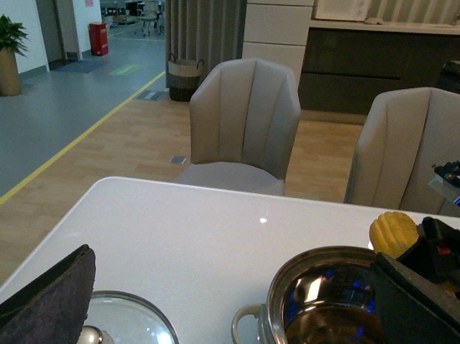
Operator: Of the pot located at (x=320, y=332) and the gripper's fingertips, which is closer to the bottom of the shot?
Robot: the pot located at (x=320, y=332)
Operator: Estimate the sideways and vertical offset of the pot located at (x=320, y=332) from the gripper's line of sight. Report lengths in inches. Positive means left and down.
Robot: [-5.7, 11.8]
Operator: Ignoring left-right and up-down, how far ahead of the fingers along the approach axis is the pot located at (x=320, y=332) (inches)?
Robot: 7.8
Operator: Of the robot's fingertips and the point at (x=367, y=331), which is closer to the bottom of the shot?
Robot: the point at (x=367, y=331)
